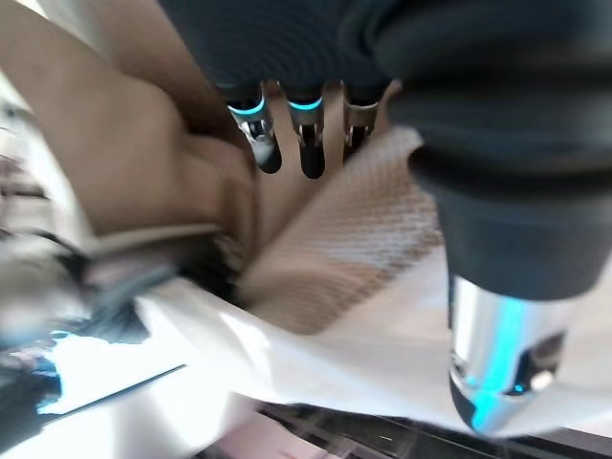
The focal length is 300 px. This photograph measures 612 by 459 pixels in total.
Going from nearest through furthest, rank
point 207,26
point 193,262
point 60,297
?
point 207,26
point 60,297
point 193,262

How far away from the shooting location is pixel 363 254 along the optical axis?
14.6 centimetres

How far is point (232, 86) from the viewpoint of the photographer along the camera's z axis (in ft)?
0.315

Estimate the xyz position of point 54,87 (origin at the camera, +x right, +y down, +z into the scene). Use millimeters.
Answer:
(-160, -98, 184)

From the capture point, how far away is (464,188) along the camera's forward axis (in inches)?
2.27

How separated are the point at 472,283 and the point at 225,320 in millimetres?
115

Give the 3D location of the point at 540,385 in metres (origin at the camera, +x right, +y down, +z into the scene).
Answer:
(0.055, 0.034, 0.073)

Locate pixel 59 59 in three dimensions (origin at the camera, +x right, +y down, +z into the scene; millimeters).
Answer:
(-166, -123, 195)

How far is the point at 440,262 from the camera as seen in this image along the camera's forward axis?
0.131 meters

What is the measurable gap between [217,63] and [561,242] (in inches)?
3.42

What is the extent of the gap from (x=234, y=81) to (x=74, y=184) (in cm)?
13.7

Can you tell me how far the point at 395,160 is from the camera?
14.2 cm

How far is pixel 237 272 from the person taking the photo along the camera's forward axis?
0.204 meters

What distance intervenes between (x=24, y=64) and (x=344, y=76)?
0.226 m

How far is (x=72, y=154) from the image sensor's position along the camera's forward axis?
0.172m

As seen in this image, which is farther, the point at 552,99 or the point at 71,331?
the point at 71,331

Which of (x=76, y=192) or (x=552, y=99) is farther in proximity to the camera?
(x=76, y=192)

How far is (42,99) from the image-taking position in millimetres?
177

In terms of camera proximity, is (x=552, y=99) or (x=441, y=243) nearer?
(x=552, y=99)

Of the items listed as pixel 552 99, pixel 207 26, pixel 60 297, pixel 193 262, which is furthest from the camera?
pixel 193 262

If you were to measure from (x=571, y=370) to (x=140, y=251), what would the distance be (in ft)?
0.680

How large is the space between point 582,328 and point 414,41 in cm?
14.0

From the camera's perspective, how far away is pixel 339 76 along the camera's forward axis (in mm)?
73
